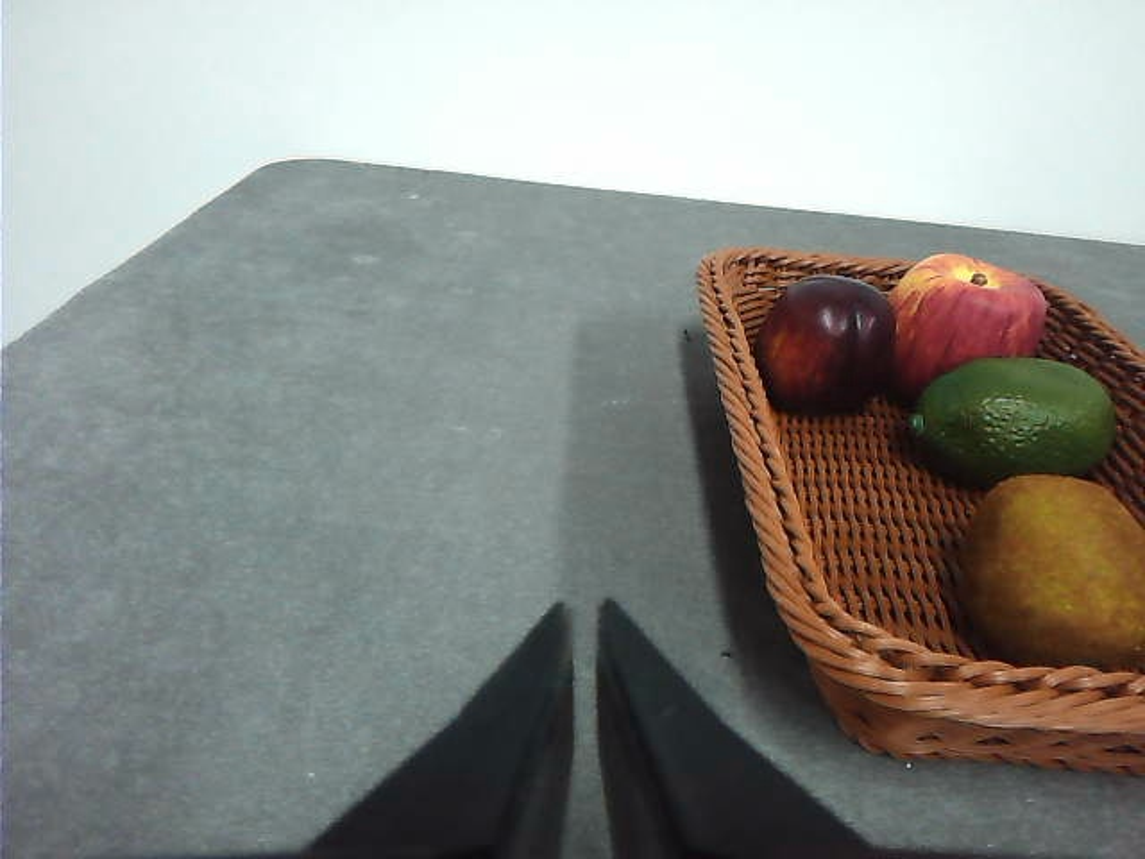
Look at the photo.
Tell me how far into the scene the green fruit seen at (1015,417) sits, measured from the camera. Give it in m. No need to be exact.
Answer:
0.32 m
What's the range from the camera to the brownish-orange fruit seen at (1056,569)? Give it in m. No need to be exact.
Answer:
0.24 m
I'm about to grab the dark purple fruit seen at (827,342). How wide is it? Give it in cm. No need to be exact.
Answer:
6 cm
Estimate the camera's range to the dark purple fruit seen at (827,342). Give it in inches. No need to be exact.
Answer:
14 in
